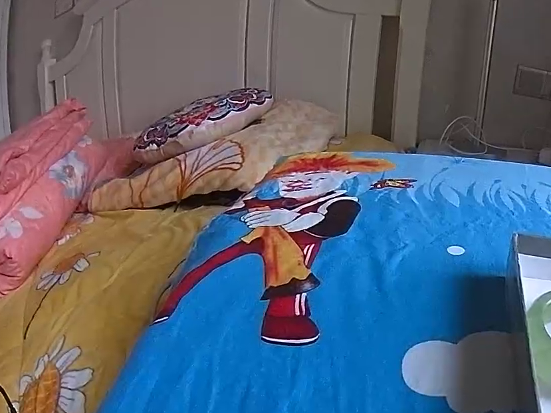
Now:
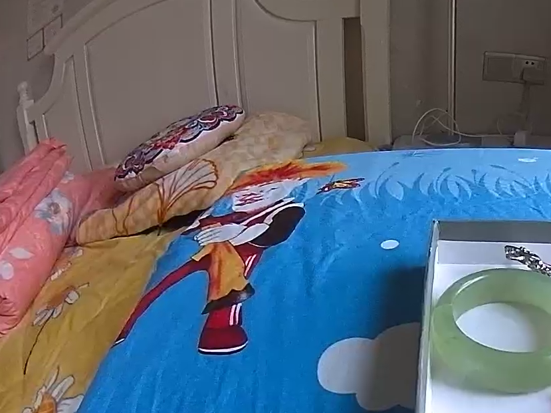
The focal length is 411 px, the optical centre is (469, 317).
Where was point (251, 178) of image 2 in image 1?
[295, 165]
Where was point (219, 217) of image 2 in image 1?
[266, 200]
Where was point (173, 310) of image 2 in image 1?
[226, 291]
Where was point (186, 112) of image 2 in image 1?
[212, 90]
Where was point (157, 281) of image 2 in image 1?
[202, 259]
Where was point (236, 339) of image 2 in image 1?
[305, 330]
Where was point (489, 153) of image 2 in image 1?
[532, 169]
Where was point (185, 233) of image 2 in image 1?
[228, 213]
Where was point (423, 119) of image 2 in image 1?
[452, 125]
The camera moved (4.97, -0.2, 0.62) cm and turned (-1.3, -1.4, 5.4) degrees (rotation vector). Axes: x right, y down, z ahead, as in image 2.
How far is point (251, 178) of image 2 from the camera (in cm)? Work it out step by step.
In image 1: (295, 165)
Lens distortion: too large to triangulate
Depth by eye ≈ 40.6 cm
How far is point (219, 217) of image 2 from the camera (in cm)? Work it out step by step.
In image 1: (266, 200)
Lens distortion: too large to triangulate
Depth by eye ≈ 32.9 cm
